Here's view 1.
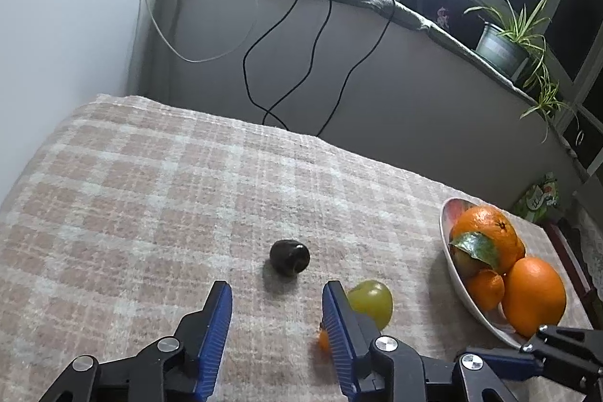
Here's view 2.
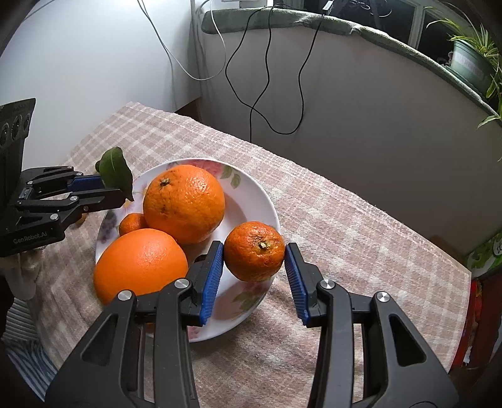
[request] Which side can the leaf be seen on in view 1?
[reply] right
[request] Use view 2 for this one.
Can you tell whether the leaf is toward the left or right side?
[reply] left
